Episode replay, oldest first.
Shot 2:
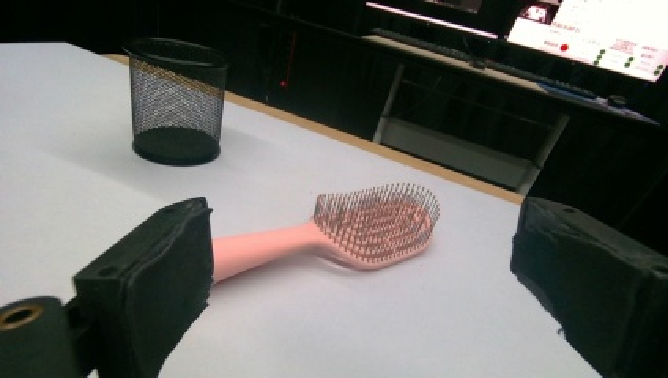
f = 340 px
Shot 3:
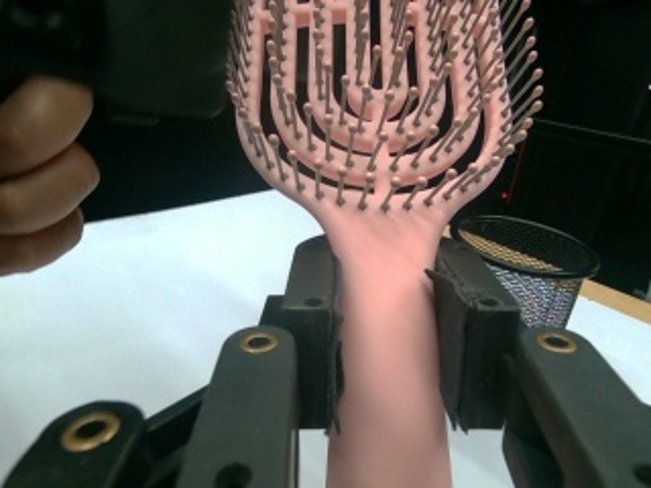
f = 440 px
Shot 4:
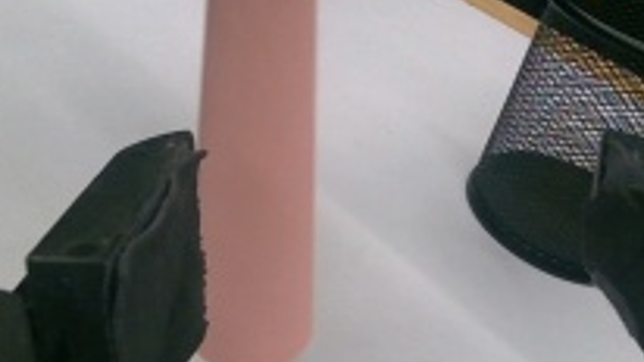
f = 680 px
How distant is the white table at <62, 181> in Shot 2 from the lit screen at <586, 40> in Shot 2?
Straight line: 68.2 inches.
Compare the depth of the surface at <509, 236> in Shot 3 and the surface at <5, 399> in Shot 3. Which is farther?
The surface at <509, 236> in Shot 3 is the more distant one.
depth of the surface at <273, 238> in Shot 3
18.6 inches from the camera.
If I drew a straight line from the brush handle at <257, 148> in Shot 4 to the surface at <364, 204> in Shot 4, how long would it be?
Straight line: 5.7 inches.
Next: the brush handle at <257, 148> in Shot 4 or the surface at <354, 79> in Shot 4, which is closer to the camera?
Closer: the brush handle at <257, 148> in Shot 4
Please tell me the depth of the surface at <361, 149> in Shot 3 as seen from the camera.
Roughly 3.4 inches from the viewpoint.
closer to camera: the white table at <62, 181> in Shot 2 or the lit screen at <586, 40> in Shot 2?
The white table is the nearer one.
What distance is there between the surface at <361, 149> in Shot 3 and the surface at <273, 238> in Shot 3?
Looks like 15.4 inches.
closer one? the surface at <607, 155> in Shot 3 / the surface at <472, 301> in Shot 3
The surface at <472, 301> in Shot 3 is nearer the lens.
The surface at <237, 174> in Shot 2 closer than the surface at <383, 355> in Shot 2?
No
